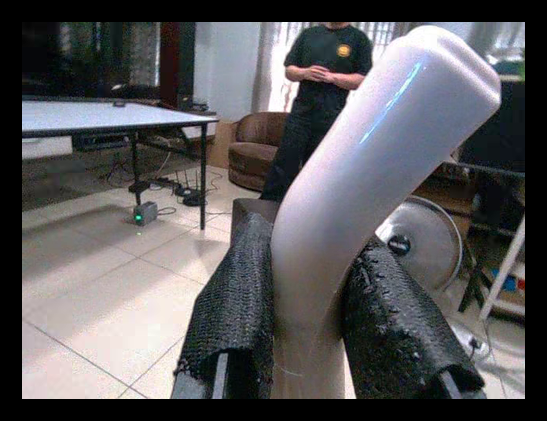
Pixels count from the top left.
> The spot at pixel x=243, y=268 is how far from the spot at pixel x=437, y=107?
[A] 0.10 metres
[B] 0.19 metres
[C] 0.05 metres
[C] 0.05 metres
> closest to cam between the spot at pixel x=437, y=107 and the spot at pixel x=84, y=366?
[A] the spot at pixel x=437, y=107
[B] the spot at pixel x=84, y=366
[A] the spot at pixel x=437, y=107
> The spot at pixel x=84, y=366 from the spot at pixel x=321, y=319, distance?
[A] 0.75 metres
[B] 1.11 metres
[B] 1.11 metres
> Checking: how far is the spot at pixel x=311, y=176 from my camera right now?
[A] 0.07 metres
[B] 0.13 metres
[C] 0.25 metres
[A] 0.07 metres
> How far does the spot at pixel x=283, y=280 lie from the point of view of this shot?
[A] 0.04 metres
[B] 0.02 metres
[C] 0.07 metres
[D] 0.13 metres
[C] 0.07 metres
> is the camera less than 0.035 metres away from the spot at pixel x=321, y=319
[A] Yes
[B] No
[B] No
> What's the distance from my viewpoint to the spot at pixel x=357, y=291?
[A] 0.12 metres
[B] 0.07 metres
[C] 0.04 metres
[B] 0.07 metres
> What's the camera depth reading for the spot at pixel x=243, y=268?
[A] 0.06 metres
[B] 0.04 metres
[A] 0.06 metres
